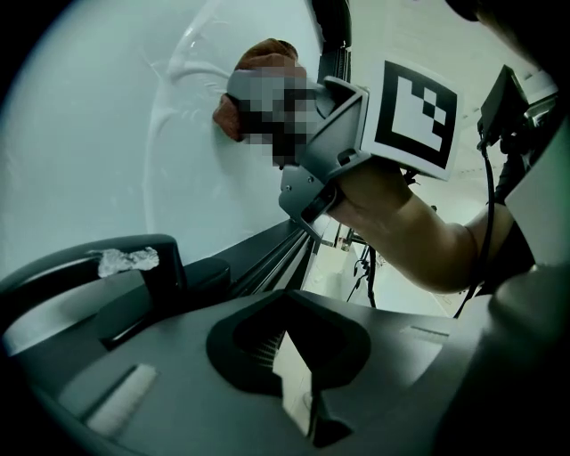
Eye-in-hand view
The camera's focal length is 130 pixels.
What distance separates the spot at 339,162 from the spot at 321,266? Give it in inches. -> It's about 90.3 inches.
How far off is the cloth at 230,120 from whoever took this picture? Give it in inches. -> It's 4.6 inches away.
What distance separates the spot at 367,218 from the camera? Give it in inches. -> Around 5.0 inches.
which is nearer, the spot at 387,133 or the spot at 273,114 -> The spot at 387,133, by the look of it.
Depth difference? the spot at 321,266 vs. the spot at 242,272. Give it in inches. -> 80.8 inches, approximately.
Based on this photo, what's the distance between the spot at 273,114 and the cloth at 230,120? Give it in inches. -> Approximately 2.0 inches.
